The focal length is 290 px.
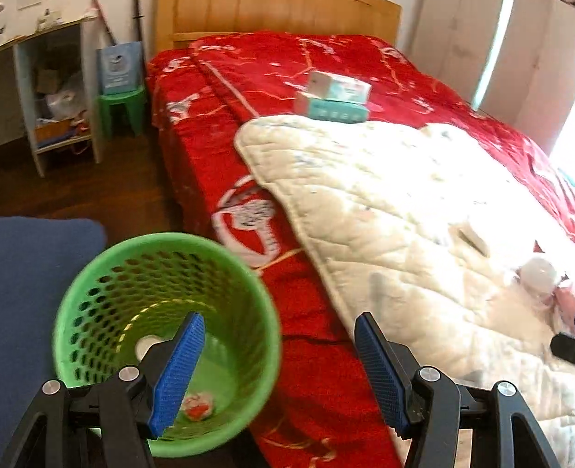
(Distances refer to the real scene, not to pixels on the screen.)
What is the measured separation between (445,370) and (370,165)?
0.314 metres

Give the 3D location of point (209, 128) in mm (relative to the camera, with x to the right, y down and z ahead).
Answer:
(-179, -244, 609)

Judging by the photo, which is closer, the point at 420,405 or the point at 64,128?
the point at 420,405

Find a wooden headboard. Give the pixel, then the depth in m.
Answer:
(273, 1), 1.297 m

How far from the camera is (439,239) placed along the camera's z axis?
1.022 ft

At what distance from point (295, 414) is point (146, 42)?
181.1 centimetres

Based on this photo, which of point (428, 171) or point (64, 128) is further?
point (64, 128)

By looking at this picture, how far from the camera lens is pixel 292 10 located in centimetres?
137.9

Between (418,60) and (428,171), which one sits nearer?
(428,171)

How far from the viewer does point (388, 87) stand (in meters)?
1.165

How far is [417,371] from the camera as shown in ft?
0.240

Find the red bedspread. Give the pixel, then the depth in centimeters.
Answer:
[324, 385], 24.7 centimeters

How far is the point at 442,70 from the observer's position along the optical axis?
5.878 ft

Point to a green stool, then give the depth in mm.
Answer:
[123,107], 1321 mm

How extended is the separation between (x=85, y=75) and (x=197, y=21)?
0.693m

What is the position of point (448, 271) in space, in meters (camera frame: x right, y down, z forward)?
(0.174, 0.038, 0.271)

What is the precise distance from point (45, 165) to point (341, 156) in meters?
1.539

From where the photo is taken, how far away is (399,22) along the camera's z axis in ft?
5.540

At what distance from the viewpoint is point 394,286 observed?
0.254 metres

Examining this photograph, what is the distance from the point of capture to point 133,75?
1.214 metres

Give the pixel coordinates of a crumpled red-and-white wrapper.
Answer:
(197,408)

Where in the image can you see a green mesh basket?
[167, 339]
